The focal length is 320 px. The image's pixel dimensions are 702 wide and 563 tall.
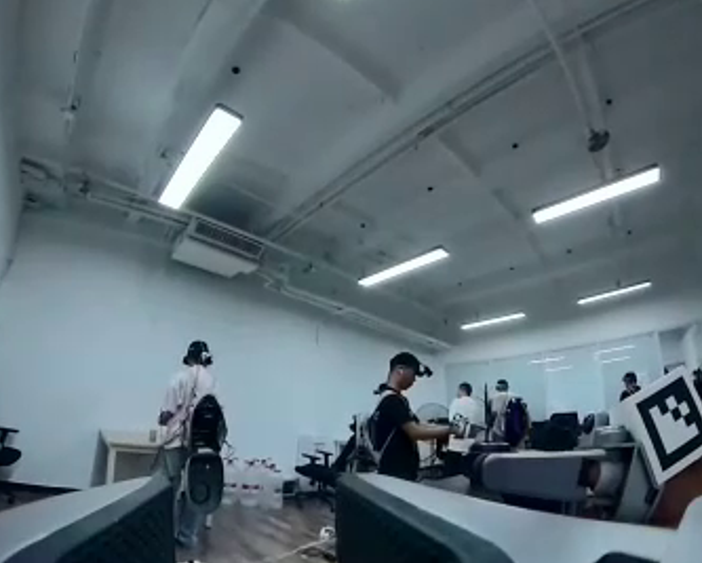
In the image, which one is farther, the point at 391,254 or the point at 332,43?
the point at 391,254

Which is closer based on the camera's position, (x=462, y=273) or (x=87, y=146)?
(x=87, y=146)

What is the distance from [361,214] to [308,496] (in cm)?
381.1

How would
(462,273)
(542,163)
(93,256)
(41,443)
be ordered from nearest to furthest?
(41,443), (93,256), (542,163), (462,273)

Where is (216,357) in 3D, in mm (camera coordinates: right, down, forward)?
(-1675, 952, 3669)

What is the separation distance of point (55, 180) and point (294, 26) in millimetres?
2553

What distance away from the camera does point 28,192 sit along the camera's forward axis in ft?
7.452

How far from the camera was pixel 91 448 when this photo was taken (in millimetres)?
2274

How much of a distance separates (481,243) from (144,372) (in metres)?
5.010

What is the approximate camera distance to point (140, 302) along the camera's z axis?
3.151m

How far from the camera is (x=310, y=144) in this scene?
2.910 metres

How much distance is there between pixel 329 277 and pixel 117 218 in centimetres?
330.7

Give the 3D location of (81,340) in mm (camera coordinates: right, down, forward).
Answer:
(-2793, 576, 2530)

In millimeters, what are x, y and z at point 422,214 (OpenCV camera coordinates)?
(941, -877, 4251)

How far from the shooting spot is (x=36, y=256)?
2.377 m

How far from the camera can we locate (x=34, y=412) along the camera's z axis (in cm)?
195.4

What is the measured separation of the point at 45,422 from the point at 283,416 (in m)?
2.988

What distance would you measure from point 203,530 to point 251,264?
290.6cm

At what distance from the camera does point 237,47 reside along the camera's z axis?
1.885 m

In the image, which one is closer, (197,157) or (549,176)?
(197,157)

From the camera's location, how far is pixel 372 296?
19.585ft

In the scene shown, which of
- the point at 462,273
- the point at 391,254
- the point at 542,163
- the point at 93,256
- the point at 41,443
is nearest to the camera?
the point at 41,443

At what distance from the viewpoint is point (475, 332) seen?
264.68 inches
